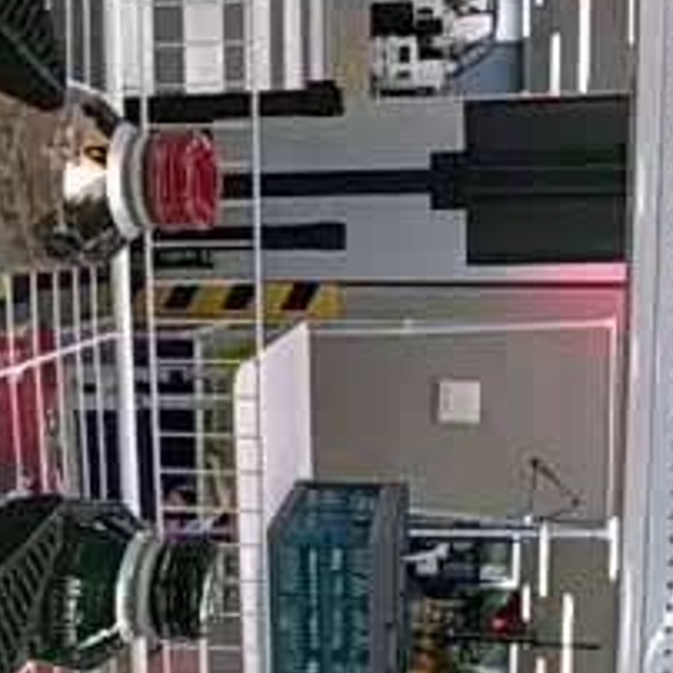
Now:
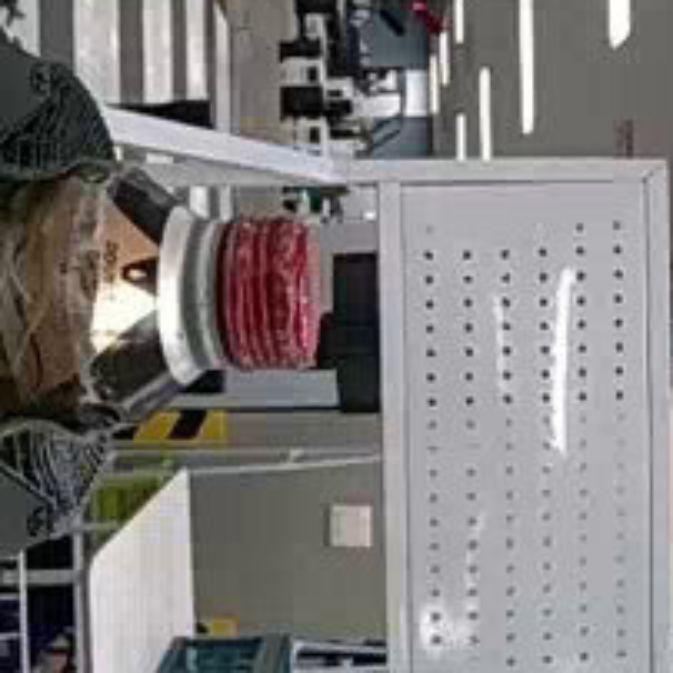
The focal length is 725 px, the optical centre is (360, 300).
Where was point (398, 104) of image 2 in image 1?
[489, 26]
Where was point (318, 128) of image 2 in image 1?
[407, 47]
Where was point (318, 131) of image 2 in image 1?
[407, 50]
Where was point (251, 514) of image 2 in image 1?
[359, 388]
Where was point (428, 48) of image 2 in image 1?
out of view
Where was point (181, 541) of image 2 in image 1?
[303, 391]
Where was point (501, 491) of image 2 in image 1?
out of view
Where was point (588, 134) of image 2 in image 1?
out of view
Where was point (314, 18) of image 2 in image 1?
out of view
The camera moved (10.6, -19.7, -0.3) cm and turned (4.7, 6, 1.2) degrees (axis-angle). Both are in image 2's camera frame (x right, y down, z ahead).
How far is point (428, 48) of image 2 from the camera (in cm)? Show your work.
In image 1: out of view, so can't triangulate
Depth: about 850.5 cm
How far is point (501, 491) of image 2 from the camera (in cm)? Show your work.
In image 1: out of view, so can't triangulate
Depth: about 47.6 cm
